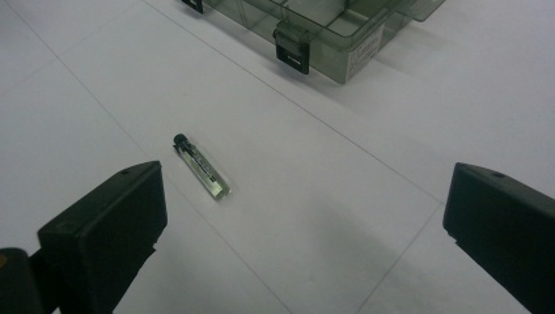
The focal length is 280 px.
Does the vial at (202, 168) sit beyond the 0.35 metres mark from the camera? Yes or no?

no

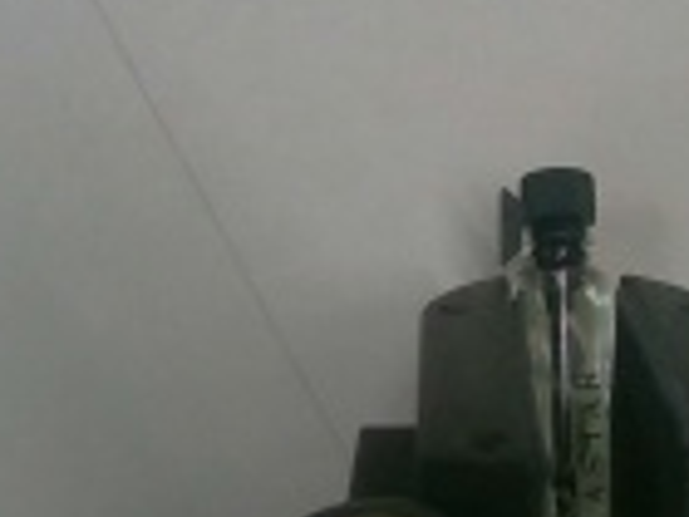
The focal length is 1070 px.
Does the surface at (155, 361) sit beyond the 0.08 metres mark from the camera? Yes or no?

yes

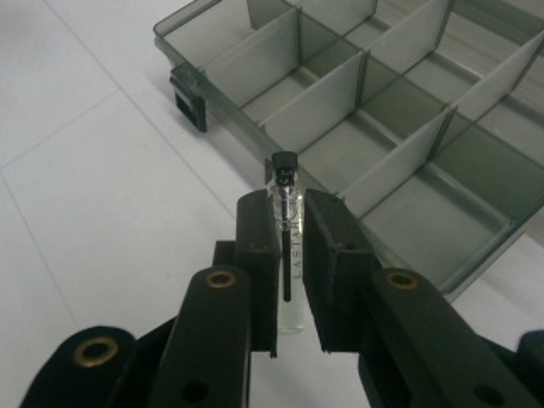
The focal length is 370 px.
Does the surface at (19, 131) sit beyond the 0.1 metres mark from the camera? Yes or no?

yes

